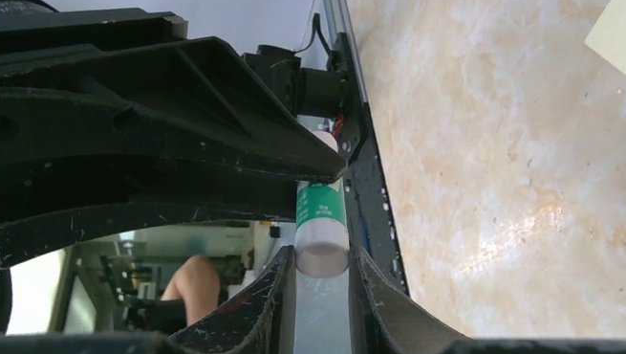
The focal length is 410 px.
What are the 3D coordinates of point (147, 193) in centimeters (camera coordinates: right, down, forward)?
(-6.2, 0.7, 16.0)

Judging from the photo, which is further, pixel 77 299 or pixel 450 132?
pixel 77 299

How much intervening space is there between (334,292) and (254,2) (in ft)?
1.802

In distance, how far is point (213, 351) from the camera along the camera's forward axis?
0.062m

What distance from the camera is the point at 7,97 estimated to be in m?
0.112

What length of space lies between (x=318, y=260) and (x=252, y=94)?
7.6cm

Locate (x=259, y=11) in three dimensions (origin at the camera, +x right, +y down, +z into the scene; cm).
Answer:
(-10.0, -31.3, 80.7)

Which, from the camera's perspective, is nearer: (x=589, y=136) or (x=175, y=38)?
(x=175, y=38)

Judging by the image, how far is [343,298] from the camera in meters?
0.523

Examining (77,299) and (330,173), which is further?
(77,299)

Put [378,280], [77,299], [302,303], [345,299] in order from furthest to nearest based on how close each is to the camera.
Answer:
[77,299] → [302,303] → [345,299] → [378,280]

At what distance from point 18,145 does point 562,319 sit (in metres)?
0.248

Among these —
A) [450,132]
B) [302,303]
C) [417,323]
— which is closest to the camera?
[417,323]

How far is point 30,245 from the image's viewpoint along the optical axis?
143 millimetres

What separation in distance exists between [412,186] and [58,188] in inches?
11.54

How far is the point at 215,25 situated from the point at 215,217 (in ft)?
2.418

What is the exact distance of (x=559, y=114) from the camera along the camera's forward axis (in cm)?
22.3

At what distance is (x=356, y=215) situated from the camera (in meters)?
0.498

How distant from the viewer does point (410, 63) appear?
0.401 metres

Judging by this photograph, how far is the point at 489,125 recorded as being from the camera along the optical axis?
0.280 m

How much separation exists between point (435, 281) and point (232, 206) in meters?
0.225

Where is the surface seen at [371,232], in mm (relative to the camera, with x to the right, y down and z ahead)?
(66, 62, 462)

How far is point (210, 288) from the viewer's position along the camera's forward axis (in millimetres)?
1085
